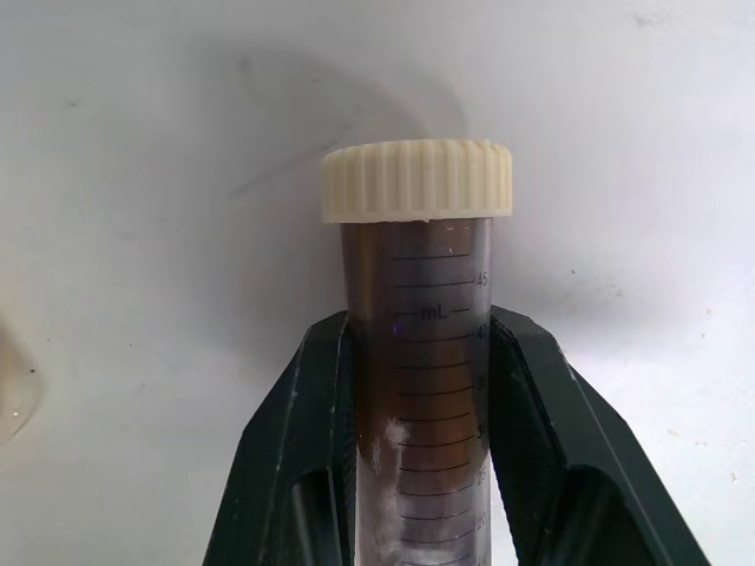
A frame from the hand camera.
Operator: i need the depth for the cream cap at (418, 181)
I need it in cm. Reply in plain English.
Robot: The range from the camera to the cream cap at (418, 181) is 7.2 centimetres.
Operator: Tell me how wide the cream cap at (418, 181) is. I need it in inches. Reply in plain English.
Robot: The real-world width of the cream cap at (418, 181) is close to 0.5 inches.
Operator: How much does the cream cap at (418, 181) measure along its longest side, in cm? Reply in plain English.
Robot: The physical length of the cream cap at (418, 181) comes to roughly 3.1 centimetres.
